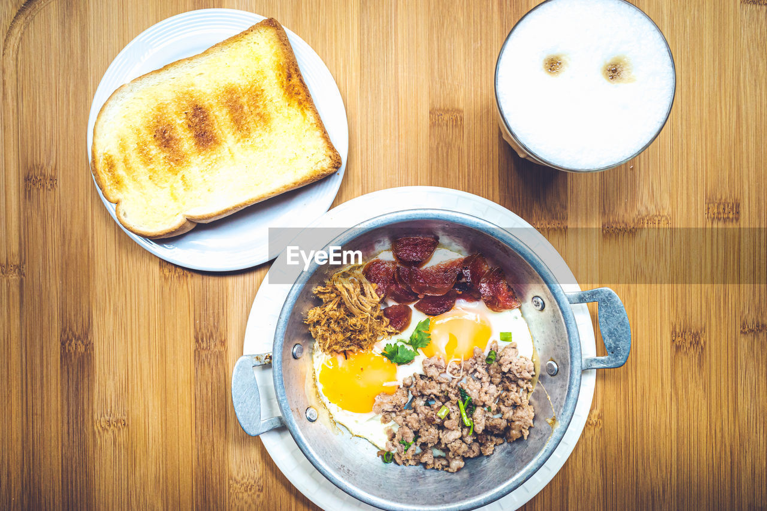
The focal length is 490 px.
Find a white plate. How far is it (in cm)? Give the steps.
Pixel: (260, 216)
Edges: (184, 14), (269, 257)
Size in the image = sqrt((269 - 184)**2 + (257 - 14)**2) = 257 px
True size ~ 14.9 cm
Depth = focal length * true size / size in the image = 490 * 14.9 / 257 = 28.4 cm
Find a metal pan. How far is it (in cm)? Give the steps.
Pixel: (480, 470)
Edges: (244, 428), (624, 317)
Size in the image = sqrt((624 - 244)**2 + (428 - 317)**2) = 396 px
True size ~ 21.9 cm
Depth = focal length * true size / size in the image = 490 * 21.9 / 396 = 27.1 cm
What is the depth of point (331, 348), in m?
0.28
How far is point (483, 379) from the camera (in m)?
0.29
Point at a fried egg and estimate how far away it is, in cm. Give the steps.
Pixel: (386, 376)
Edges: (325, 404), (518, 308)
Size in the image = sqrt((518 - 325)**2 + (404 - 308)**2) = 216 px
True size ~ 12.8 cm
Depth = focal length * true size / size in the image = 490 * 12.8 / 216 = 29.0 cm
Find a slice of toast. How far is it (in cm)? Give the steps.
Pixel: (210, 136)
Edges: (100, 186), (307, 90)
Size in the image = sqrt((307 - 100)**2 + (186 - 90)**2) = 228 px
True size ~ 13.2 cm
Depth = focal length * true size / size in the image = 490 * 13.2 / 228 = 28.4 cm
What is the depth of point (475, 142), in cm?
29.4
